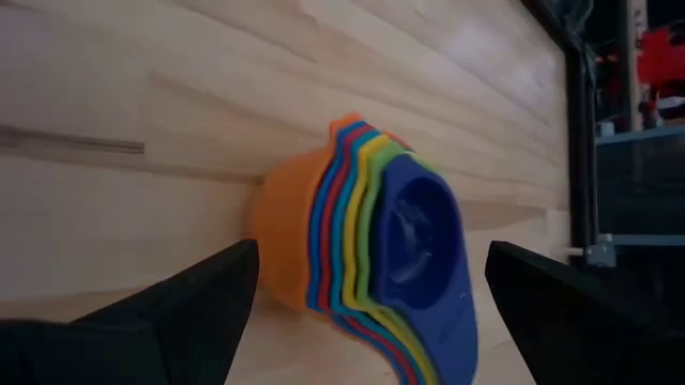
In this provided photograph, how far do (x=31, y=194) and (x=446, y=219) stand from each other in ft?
0.49

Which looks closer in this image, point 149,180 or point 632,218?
point 149,180

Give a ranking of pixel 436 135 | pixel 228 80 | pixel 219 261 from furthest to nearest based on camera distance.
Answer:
1. pixel 436 135
2. pixel 228 80
3. pixel 219 261

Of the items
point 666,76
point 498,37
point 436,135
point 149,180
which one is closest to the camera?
point 149,180

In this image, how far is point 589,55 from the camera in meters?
0.56

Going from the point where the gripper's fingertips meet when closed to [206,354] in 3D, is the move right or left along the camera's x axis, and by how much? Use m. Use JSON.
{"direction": "left", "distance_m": 0.040}

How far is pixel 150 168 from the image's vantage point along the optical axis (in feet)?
0.44

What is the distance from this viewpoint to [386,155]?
0.12m

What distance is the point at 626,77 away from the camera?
2177mm

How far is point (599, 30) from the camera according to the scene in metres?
2.30

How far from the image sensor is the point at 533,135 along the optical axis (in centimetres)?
43.4

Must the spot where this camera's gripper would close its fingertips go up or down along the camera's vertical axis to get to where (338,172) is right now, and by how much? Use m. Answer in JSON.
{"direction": "up", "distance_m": 0.027}

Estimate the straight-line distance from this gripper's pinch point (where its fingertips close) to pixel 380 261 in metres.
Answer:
0.005

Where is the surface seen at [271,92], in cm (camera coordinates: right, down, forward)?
(-3.7, -5.2, 17.3)

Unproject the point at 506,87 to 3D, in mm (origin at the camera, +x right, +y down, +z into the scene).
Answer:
(180, -121, 382)

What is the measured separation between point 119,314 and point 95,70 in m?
0.10

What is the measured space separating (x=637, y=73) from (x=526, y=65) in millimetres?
2503

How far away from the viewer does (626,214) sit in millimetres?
1375

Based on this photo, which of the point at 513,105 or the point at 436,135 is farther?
the point at 513,105

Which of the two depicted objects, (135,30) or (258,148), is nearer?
(135,30)

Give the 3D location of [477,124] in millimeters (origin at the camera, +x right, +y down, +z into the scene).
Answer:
(127, -68, 328)

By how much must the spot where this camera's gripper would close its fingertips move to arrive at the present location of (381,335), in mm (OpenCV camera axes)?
(4, 33, 19)

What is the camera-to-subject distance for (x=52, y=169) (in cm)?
11.4

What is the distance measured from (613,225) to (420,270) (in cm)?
164.0

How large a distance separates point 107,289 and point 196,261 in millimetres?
32

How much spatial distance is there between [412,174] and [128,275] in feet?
0.36

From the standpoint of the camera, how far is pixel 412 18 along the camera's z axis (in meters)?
0.26
